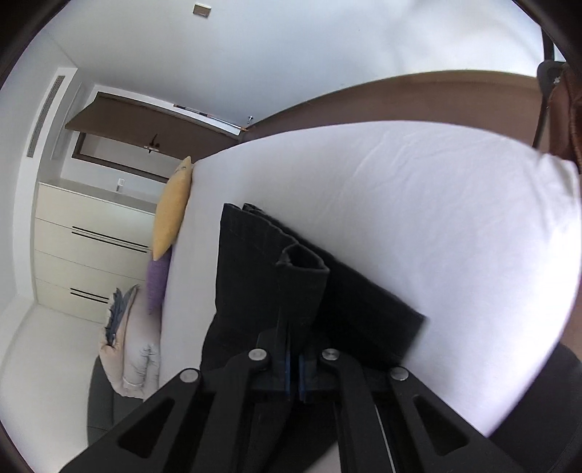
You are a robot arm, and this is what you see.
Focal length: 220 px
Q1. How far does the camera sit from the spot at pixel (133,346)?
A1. I'd say 922 mm.

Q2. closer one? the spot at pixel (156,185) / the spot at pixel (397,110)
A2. the spot at pixel (397,110)

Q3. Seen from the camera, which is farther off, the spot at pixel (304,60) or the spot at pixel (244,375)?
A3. Farther: the spot at pixel (304,60)

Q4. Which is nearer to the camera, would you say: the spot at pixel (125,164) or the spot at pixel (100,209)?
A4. Pretty sure it's the spot at pixel (100,209).

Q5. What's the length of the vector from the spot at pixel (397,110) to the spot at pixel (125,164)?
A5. approx 3194 mm

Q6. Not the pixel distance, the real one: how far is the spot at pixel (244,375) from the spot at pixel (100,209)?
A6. I get 3002 mm.

